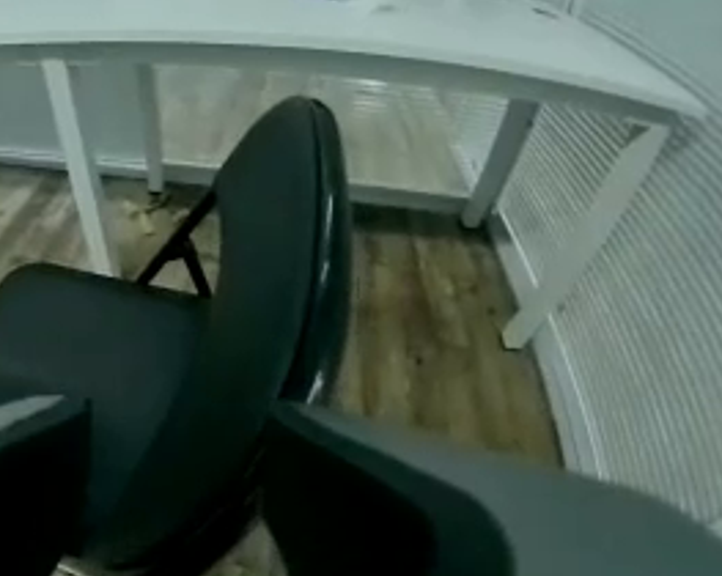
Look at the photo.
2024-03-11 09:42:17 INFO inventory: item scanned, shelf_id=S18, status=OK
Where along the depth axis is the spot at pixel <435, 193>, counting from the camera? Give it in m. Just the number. 1.559
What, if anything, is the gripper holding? Nothing visible
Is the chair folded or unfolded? The chair is unfolded.
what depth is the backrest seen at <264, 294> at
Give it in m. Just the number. 0.210
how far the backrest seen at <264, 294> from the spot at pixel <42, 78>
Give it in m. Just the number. 1.420
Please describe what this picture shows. The picture shows a dark padded chair beside a white table on a wood-look floor, with ribbed white panelling to the right and dark gripper fingers in the foreground.
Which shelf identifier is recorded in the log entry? The recorded shelf identifier is S18.
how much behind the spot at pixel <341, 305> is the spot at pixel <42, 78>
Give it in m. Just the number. 0.777
